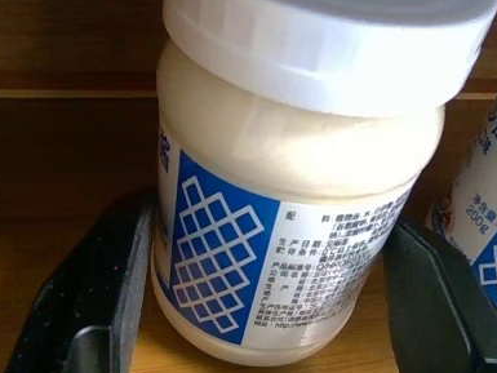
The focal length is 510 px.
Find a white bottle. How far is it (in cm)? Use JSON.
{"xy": [325, 30], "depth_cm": 6.2}
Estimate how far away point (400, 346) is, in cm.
10.2
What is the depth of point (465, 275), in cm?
8.5
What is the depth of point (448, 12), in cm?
7.0
